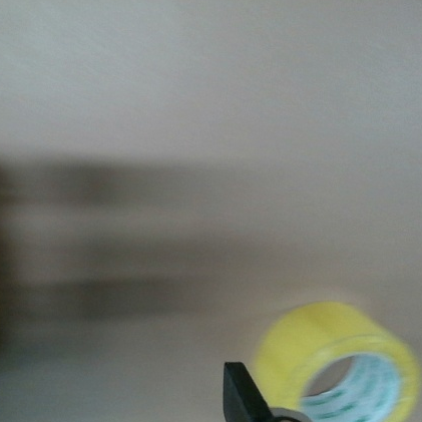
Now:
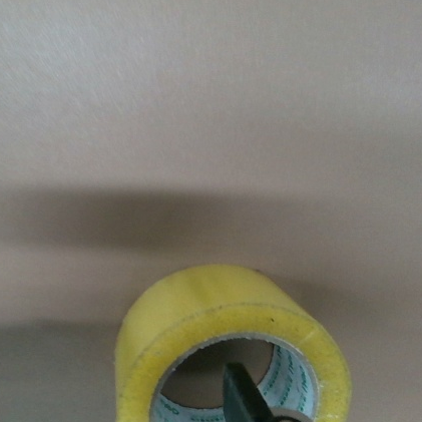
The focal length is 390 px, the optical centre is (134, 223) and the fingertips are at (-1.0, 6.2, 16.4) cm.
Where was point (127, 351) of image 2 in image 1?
[277, 366]
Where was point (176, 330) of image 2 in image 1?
[320, 353]
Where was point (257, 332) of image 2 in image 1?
[364, 350]
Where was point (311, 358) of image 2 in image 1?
[396, 364]
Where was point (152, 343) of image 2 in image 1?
[304, 362]
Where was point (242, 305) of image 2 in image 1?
[357, 336]
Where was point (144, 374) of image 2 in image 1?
[300, 382]
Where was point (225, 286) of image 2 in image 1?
[339, 322]
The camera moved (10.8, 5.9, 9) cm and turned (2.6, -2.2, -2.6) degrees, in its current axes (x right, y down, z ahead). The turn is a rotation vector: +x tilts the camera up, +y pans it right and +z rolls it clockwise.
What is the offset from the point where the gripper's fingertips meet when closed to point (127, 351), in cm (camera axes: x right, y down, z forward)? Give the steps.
In image 1: (277, 366)
Lens distortion: small
Corrected for the turn = (277, 366) rotated by (-2.6, 2.2, 2.6) degrees = (290, 396)
Shift in x = 290 - 127 = 163 px
Pixels from centre = 290 - 134 = 156 px
Depth = (focal length * move right - pixels from centre * move ahead) / shift = (390 * 10.8 - 156 * 9) / 163 = (4212 - 1404) / 163 = 2808 / 163 = 17.2 cm
Right of the camera = (x - centre x) * depth / focal length = (127 - 134) * 17.2 / 390 = -0.3 cm
Down from the camera = (y - centre y) * depth / focal length = (351 - 223) * 17.2 / 390 = 5.6 cm
Offset = (right, down, depth) - fingertips = (-0.3, 5.6, 17.2) - (-1.0, 6.2, 16.4) = (0.7, -0.6, 0.8) cm
Would the fingertips close on that exact spot? maybe
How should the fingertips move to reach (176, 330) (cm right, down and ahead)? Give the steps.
In image 1: (320, 353)
Lens distortion: small
Corrected for the turn = (320, 353) rotated by (-2.6, 2.2, 2.6) degrees = (335, 385)
Shift in x = 335 - 176 = 159 px
Pixels from centre = 335 - 134 = 201 px
Depth = (focal length * move right - pixels from centre * move ahead) / shift = (390 * 10.8 - 201 * 9) / 159 = (4212 - 1809) / 159 = 2403 / 159 = 15.1 cm
Right of the camera = (x - centre x) * depth / focal length = (176 - 134) * 15.1 / 390 = 1.6 cm
Down from the camera = (y - centre y) * depth / focal length = (330 - 223) * 15.1 / 390 = 4.1 cm
Offset = (right, down, depth) - fingertips = (1.6, 4.1, 15.1) - (-1.0, 6.2, 16.4) = (2.6, -2.1, -1.3) cm
Would the fingertips close on that exact spot? no
